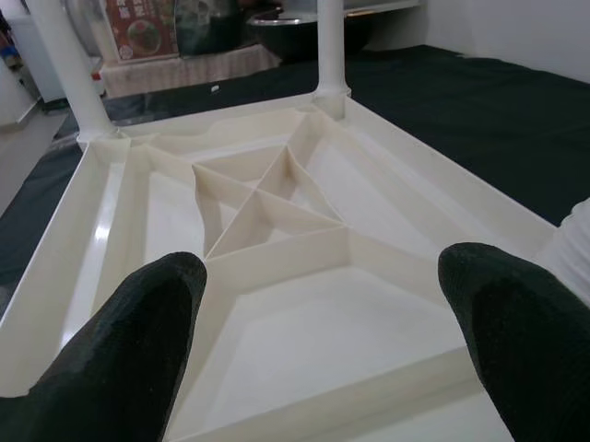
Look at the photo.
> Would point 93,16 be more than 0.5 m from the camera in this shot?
Yes.
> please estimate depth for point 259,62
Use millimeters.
Somewhere near 1182 mm.
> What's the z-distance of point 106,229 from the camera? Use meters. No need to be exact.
Approximately 0.32 m.
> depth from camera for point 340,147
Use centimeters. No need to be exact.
Looks like 44 cm.
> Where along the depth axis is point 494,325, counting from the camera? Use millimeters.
Depth: 79 mm.
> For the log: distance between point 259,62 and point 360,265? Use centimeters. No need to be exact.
Best guess: 107 cm.
